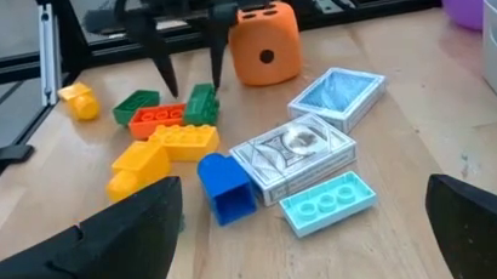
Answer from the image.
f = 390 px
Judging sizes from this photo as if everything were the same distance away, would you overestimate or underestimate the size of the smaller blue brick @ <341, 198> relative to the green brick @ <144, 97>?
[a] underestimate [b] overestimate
[b]
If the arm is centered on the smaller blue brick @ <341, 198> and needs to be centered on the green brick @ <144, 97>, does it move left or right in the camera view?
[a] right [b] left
[b]
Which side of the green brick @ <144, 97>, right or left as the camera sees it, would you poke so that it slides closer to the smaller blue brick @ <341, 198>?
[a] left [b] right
[a]
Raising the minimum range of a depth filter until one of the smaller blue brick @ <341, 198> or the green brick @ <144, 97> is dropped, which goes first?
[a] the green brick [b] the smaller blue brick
[b]
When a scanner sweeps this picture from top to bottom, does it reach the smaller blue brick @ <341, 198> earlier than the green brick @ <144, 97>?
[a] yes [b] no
[b]
